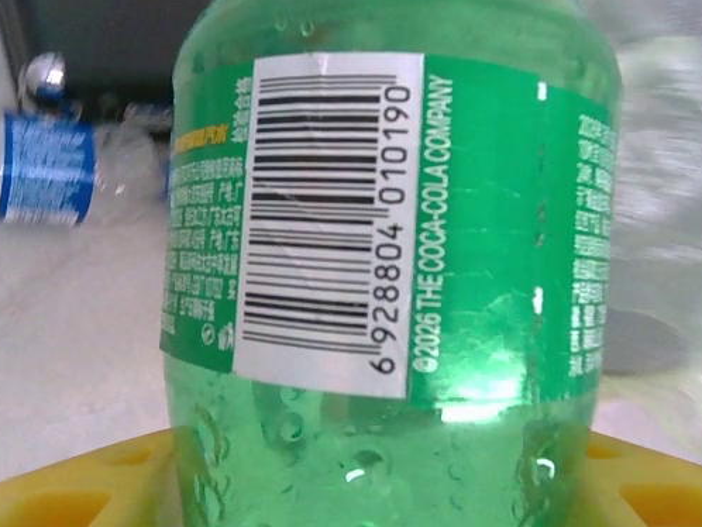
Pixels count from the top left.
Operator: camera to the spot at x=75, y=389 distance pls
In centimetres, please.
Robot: around 28.5 centimetres
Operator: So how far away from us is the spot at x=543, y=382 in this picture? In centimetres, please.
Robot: around 6.4 centimetres
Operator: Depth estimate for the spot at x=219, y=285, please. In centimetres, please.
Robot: around 6.7 centimetres
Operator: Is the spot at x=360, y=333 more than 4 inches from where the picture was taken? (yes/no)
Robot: no
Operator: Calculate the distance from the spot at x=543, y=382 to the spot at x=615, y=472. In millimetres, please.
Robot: around 20 millimetres
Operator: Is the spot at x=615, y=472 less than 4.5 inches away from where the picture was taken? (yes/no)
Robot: yes
